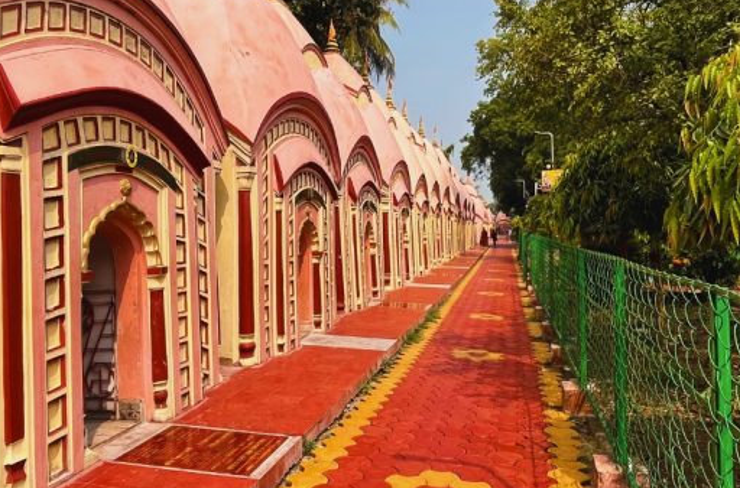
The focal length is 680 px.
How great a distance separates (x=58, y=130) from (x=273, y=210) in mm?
4598

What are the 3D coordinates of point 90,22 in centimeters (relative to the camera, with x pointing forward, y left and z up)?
(522, 212, 169)

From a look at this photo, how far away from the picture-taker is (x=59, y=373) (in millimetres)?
4987

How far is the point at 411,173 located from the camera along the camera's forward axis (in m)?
22.0

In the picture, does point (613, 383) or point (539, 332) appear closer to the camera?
point (613, 383)

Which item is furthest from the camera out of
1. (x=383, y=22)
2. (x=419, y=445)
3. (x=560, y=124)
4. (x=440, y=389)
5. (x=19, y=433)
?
(x=383, y=22)

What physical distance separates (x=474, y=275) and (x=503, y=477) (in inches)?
764

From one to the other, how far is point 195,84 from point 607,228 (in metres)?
6.17

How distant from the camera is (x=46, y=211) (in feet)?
16.0

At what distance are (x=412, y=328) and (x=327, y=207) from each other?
2561mm

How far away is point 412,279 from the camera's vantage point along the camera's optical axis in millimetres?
21432

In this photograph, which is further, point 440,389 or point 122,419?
point 440,389

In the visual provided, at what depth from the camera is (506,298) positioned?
17.5 m

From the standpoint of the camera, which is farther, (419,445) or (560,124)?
(560,124)

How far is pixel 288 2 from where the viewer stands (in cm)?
2309

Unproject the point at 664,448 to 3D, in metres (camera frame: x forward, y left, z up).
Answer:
(4.63, -2.00, -1.38)

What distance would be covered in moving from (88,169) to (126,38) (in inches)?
47.6

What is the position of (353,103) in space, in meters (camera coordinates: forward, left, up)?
(15.69, 0.36, 3.27)

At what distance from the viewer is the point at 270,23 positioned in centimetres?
998

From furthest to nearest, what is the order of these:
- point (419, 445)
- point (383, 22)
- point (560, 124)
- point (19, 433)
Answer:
point (383, 22) > point (560, 124) > point (419, 445) > point (19, 433)

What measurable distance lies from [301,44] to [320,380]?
8.18 metres

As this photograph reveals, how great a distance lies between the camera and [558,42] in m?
7.58

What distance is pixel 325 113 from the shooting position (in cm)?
1099
